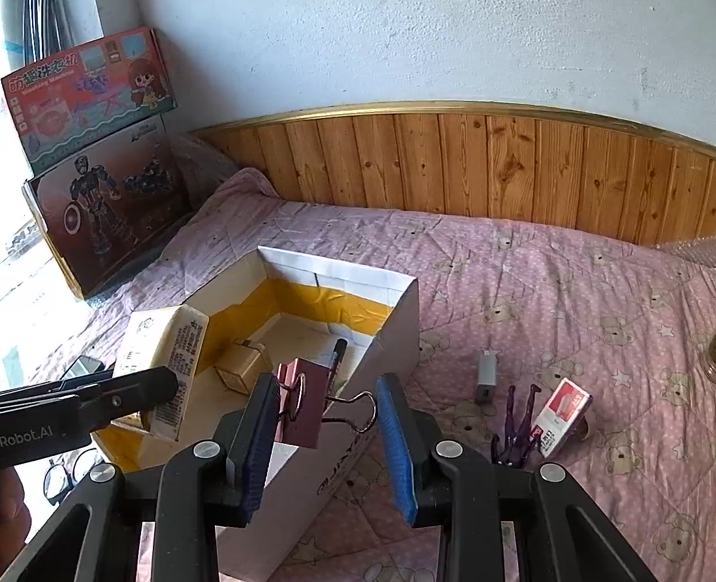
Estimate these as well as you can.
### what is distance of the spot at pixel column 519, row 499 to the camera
6.5 cm or so.

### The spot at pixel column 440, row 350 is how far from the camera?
It's roughly 42.0 cm from the lens.

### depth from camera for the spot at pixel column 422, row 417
The camera is 9.6 cm from the spot at pixel column 422, row 417.

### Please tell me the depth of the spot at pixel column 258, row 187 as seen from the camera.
That's 86.5 cm.

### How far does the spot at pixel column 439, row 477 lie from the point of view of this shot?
It's 7.4 cm away.

